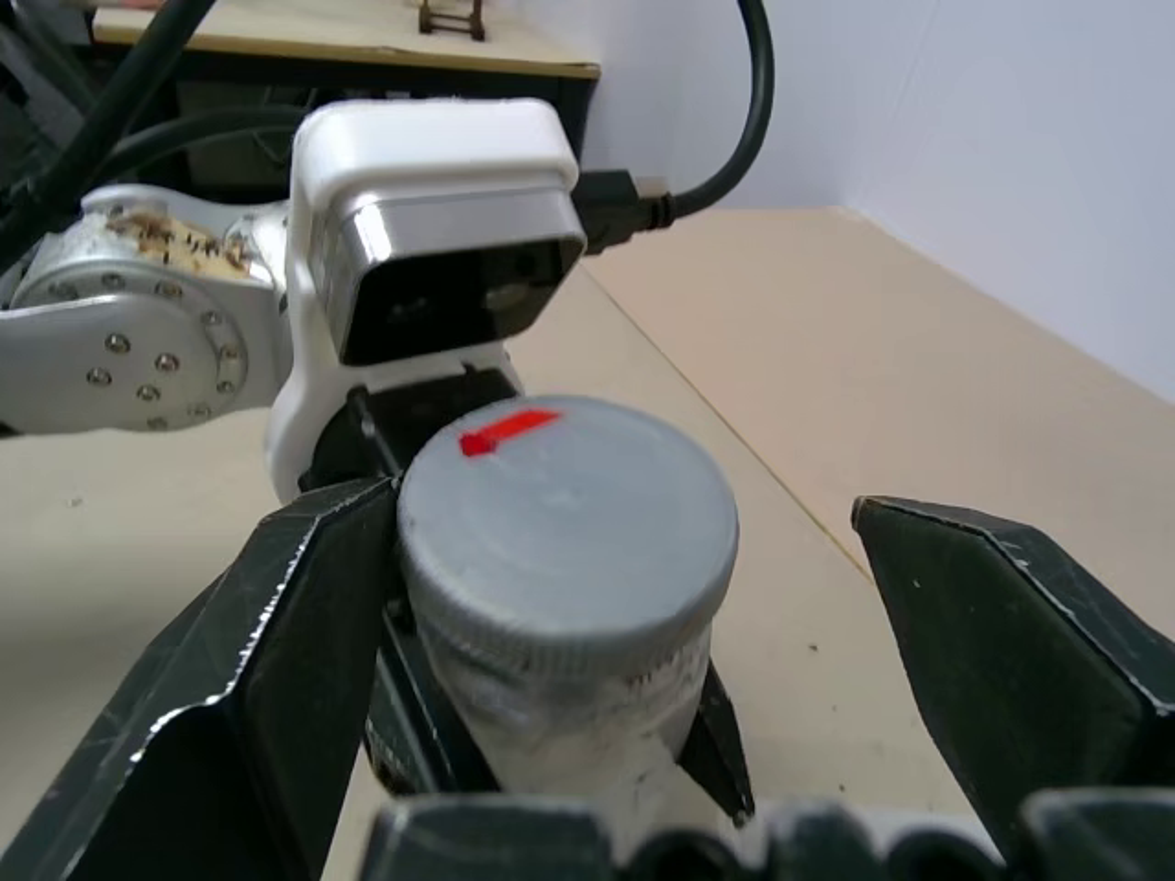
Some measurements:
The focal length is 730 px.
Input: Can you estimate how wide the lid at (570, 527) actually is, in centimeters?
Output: about 4.3 centimeters
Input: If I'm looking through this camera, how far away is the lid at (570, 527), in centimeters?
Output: about 9.3 centimeters
